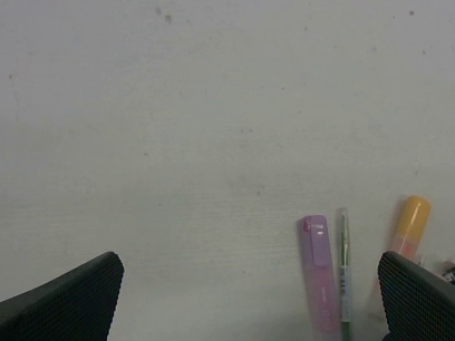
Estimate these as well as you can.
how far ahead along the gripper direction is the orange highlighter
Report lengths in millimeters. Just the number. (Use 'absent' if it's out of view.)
168

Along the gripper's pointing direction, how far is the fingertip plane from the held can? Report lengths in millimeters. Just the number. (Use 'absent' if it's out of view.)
absent

